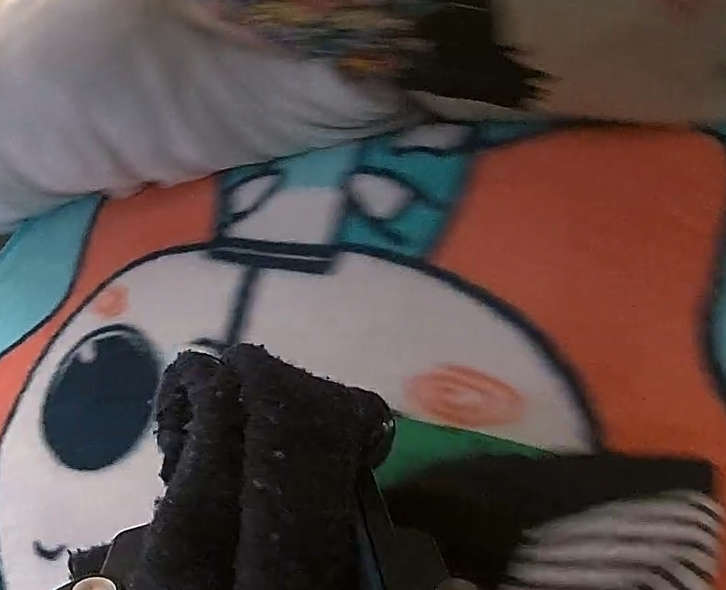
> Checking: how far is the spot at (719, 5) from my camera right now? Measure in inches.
approx. 6.9in
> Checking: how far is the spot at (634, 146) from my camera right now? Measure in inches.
approx. 9.9in
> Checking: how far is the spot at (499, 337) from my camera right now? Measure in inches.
approx. 9.0in
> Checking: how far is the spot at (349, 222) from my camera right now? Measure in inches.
approx. 11.7in
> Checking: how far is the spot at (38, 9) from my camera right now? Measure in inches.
approx. 11.1in
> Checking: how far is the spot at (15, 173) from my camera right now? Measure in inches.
approx. 14.0in
